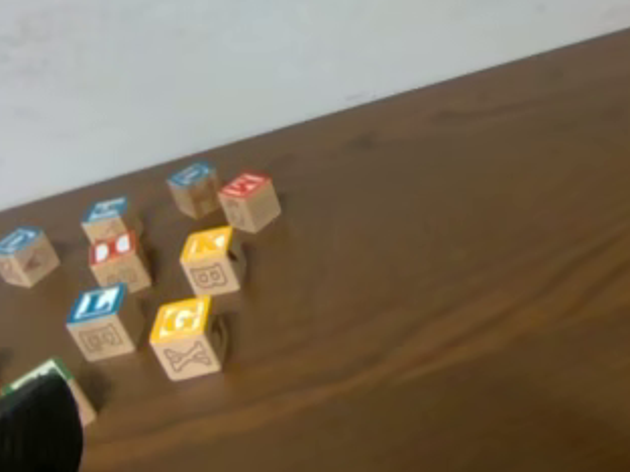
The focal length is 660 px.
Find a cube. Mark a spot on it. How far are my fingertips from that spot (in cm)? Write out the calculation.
Where the fingertips would meet: at (394, 431), depth ≈ 9.5 cm
Cube: at (23, 255), depth ≈ 46.2 cm
Ahead = object depth − fingertip depth = 46.2 − 9.5 = 36.7 cm
Right of the fingertips ≈ -26.4 cm
Down from the fingertips ≈ 1.1 cm
Total distance = √(ahead² + right² + down²) = √(36.7² + (-26.4)² + 1.1²) = 45.2 cm
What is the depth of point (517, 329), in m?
0.34
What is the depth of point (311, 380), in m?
0.34
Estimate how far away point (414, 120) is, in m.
0.58
